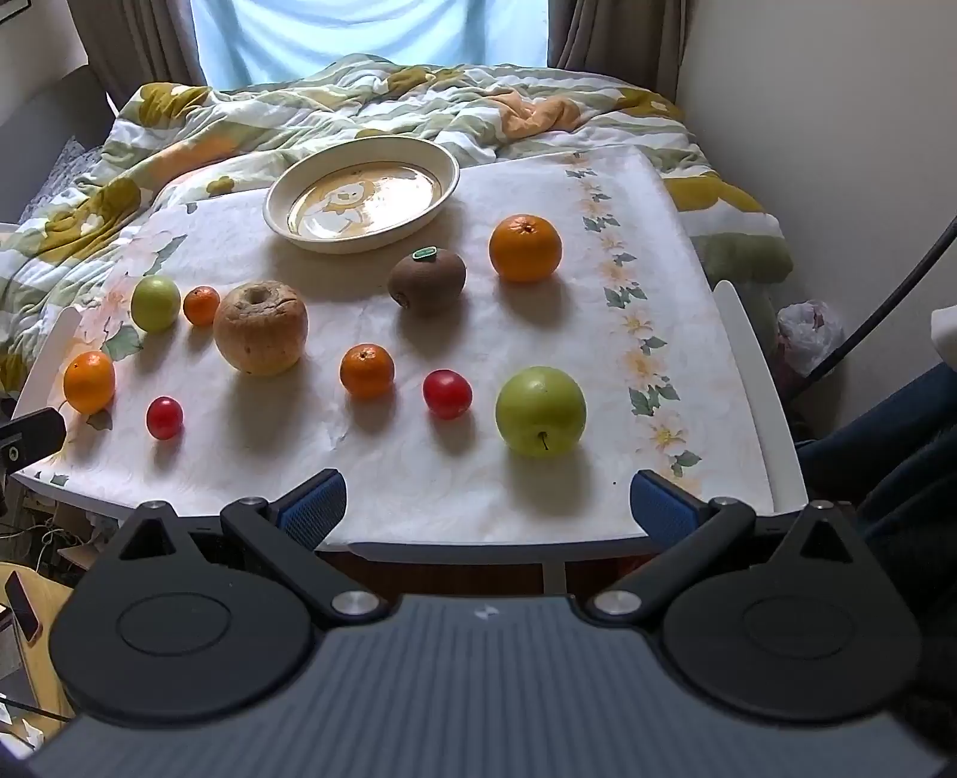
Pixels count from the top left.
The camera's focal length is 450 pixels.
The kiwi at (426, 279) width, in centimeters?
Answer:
Roughly 5.6 centimeters.
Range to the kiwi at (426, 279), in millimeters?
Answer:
Roughly 308 millimeters.
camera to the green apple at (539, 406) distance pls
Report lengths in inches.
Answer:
Roughly 9.6 inches.
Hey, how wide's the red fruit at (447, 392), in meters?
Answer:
Roughly 0.032 meters.
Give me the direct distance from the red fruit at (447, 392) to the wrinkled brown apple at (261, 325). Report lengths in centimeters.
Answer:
Roughly 12.9 centimeters.
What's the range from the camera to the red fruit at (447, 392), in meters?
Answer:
Roughly 0.272 meters.
